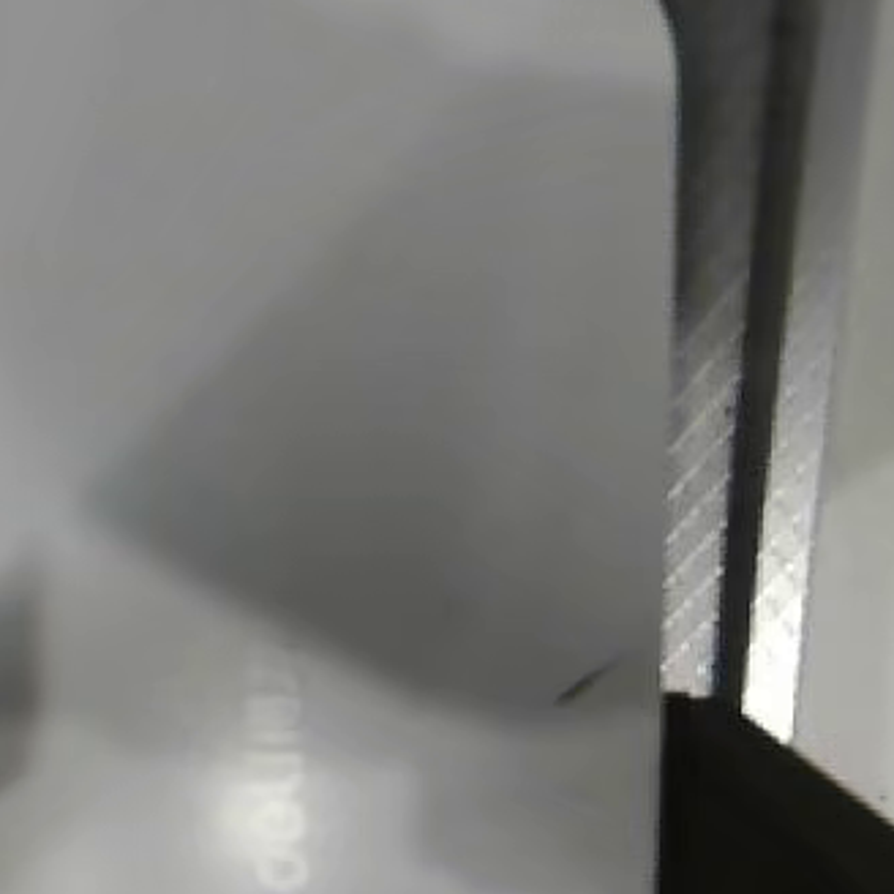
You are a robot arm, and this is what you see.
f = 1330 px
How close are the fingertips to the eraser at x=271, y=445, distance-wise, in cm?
3.7 cm

